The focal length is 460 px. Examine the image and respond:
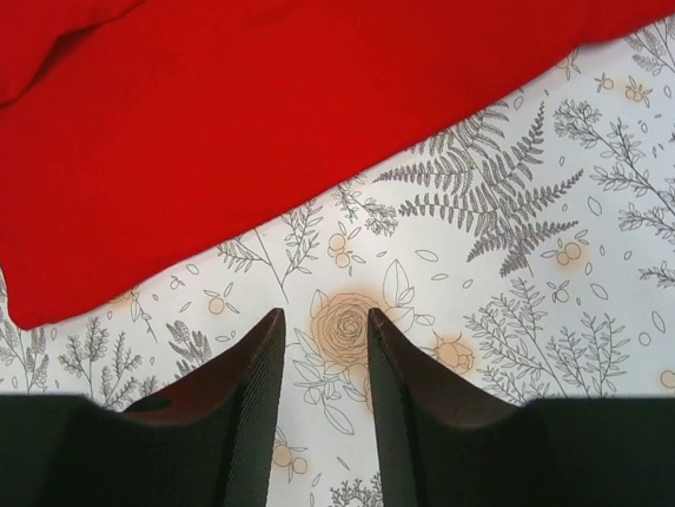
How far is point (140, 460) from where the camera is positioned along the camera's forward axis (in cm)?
4.7

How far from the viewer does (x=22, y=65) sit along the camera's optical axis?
28.6 cm

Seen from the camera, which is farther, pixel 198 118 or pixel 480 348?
pixel 198 118

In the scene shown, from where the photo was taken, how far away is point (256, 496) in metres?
0.098

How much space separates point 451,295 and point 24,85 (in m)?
0.290

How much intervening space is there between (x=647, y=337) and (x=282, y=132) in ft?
0.724

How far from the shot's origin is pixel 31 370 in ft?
0.875

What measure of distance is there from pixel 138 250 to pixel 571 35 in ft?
0.884

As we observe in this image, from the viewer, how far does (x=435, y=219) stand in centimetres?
25.4

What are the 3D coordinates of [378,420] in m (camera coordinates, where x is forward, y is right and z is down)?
(0.121, 0.011, 0.044)

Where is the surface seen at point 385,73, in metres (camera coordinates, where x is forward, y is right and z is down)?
(0.258, 0.027, -0.100)

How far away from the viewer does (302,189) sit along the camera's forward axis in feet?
0.834

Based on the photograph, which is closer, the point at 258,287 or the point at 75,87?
the point at 258,287

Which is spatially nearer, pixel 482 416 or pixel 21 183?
pixel 482 416

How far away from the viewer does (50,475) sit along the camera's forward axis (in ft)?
0.108

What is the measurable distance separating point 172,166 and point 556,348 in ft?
0.768

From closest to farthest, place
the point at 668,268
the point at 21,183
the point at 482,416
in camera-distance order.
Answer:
the point at 482,416, the point at 668,268, the point at 21,183

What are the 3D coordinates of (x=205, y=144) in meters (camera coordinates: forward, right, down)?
(0.265, -0.076, -0.063)

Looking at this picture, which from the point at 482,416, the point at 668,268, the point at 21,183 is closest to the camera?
the point at 482,416

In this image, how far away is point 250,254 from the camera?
0.262m

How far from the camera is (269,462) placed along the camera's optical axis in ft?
0.388

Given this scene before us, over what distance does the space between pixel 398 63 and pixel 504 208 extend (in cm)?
9.9

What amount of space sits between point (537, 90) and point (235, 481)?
0.256 m
